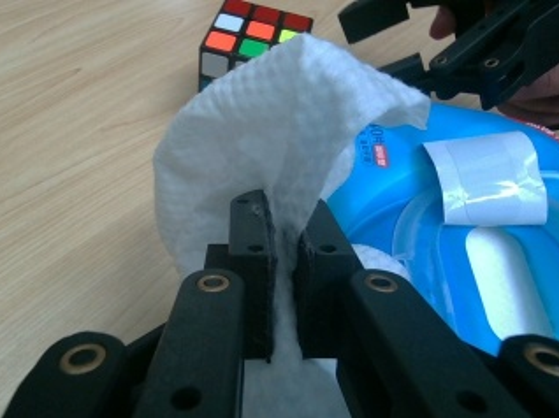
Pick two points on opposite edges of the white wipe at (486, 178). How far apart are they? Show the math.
Actual size ≈ 3.6 cm
Opposite edges: (481, 137), (492, 225)
Size in pixels = √((492 − 481)² + (225 − 137)²) = 89 px
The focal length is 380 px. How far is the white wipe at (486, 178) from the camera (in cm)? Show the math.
Distance = focal length × actual size ÷ size in pixels = 380 × 3.6 ÷ 89 = 15.4 cm
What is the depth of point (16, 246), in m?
0.190
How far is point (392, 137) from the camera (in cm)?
16.4
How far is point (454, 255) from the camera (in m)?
0.141
